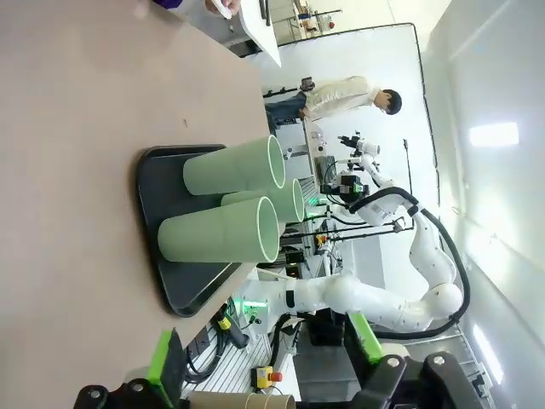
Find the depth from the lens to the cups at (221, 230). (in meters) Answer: 0.374 meters
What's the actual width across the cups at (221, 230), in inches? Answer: 2.8 inches
